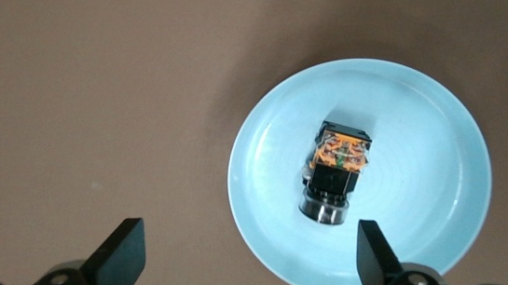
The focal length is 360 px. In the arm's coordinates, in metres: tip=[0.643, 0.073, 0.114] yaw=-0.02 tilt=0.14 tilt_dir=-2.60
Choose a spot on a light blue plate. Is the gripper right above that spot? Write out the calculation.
Light blue plate: pixel (423, 185)
Where the gripper would land: (277, 161)
Gap right in the picture ≈ 0.108 m
Gap up in the picture ≈ -0.019 m
Picture right, in the arm's axes = (cos(yaw), sin(yaw)) = (cos(-0.02), sin(-0.02)) = (1.000, -0.020)
Picture up, in the arm's axes = (-sin(yaw), cos(yaw)) = (0.020, 1.000)
Move = gap right × picture right + gap up × picture up = 0.108 × (1.000, -0.020) + (-0.019) × (0.020, 1.000) = (0.108, -0.021) m
Target = tip + move = (0.643, 0.073) + (0.108, -0.021) = (0.751, 0.052) m
Distance to move = √(0.108² + (-0.021)²) = 0.110 m
Lined up (within 0.02 m)? 0.110 ≥ 0.02, so no
